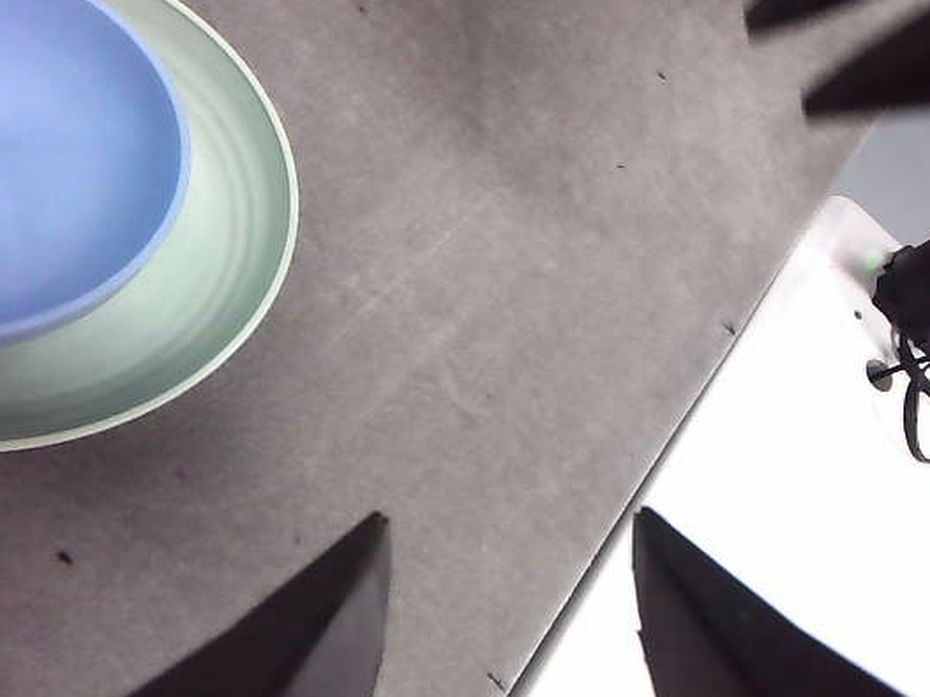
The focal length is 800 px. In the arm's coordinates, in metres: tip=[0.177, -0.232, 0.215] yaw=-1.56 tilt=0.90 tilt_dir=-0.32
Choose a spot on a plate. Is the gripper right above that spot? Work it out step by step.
Plate: pixel (228, 270)
Where the gripper would land: (307, 658)
Error right in the picture ≈ -0.050 m
Error up in the picture ≈ 0.136 m
Picture right, in the arm's axes = (cos(yaw), sin(yaw)) = (cos(-1.56), sin(-1.56)) = (0.011, -1.000)
Picture up, in the arm's axes = (-sin(yaw), cos(yaw)) = (1.000, 0.011)
Move = error right * picture right + error up * picture up = -0.050 * (0.011, -1.000) + 0.136 * (1.000, 0.011) = (0.135, 0.051) m
Goal = tip + move = (0.177, -0.232) + (0.135, 0.051) = (0.312, -0.181) m
Length of the move = sqrt(0.135^2 + 0.051^2) = 0.144 m
Lined up (within 0.02 m)? 0.144 >= 0.02, so no
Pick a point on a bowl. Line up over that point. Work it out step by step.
Bowl: pixel (43, 149)
Where the gripper would land: (307, 658)
Error right in the picture ≈ -0.119 m
Error up in the picture ≈ 0.166 m
Picture right, in the arm's axes = (cos(yaw), sin(yaw)) = (cos(-1.56), sin(-1.56)) = (0.011, -1.000)
Picture up, in the arm's axes = (-sin(yaw), cos(yaw)) = (1.000, 0.011)
Move = error right * picture right + error up * picture up = -0.119 * (0.011, -1.000) + 0.166 * (1.000, 0.011) = (0.165, 0.121) m
Goal = tip + move = (0.177, -0.232) + (0.165, 0.121) = (0.342, -0.111) m
Length of the move = sqrt(0.165^2 + 0.121^2) = 0.205 m
Lined up already (within 0.02 m)? 0.205 >= 0.02, so no
